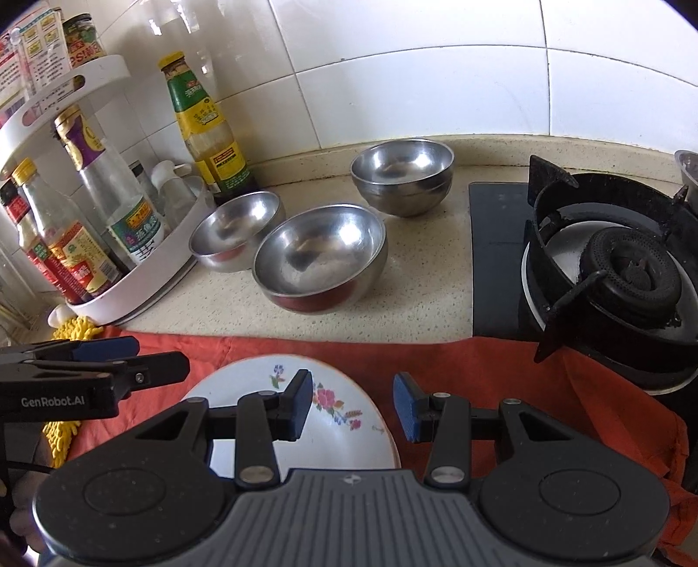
depth of the sauce bottles located at column 209, row 130: 368 millimeters
far object the floral plates located at column 327, row 438 vs the spot at pixel column 217, row 155: the spot at pixel column 217, row 155
viewer distance to the spot at pixel column 612, row 416: 131 millimeters
measured distance the floral plates located at column 327, row 438 to the sauce bottles located at column 209, row 130: 405 millimeters
